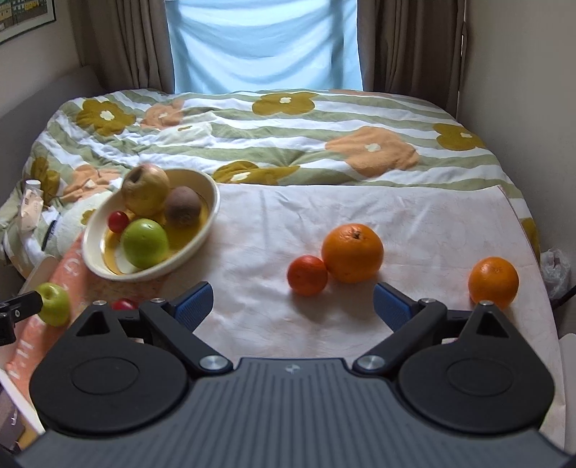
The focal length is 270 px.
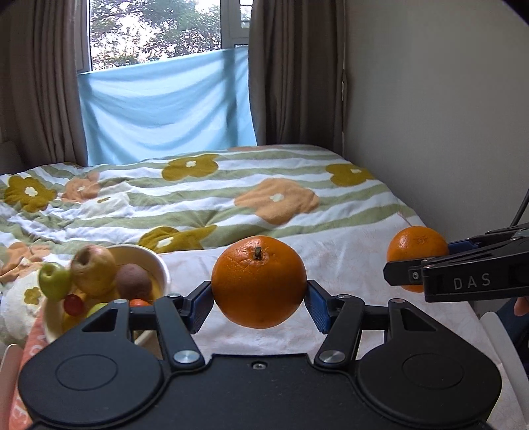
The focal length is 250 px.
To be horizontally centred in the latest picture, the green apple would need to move right.
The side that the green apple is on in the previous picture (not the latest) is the left.
